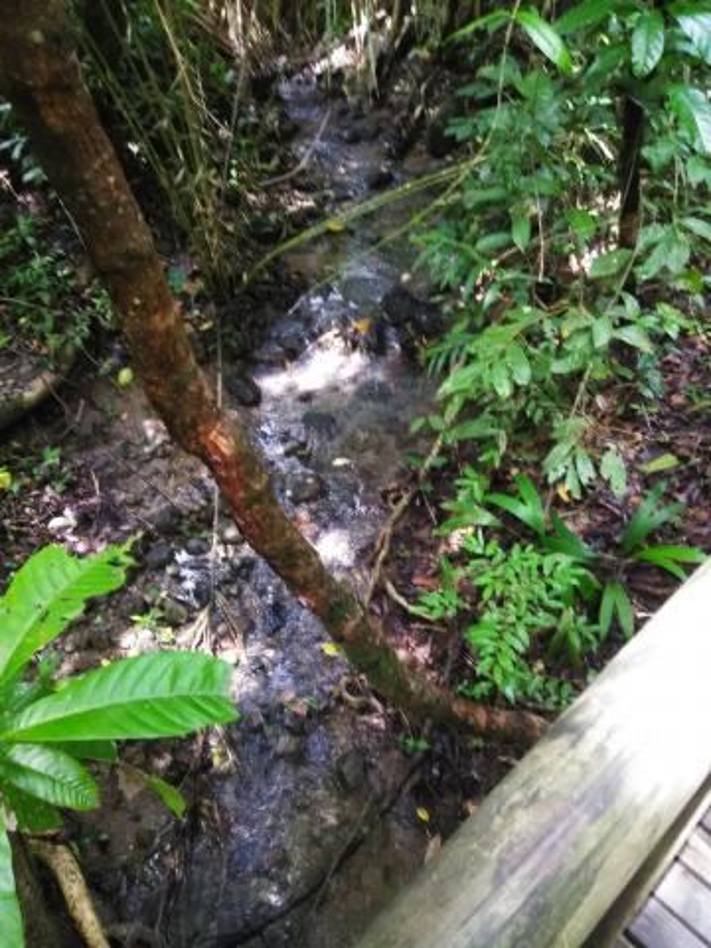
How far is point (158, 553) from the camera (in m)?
3.117
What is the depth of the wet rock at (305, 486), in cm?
345.5
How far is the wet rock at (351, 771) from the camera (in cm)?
256.1
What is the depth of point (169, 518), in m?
3.248
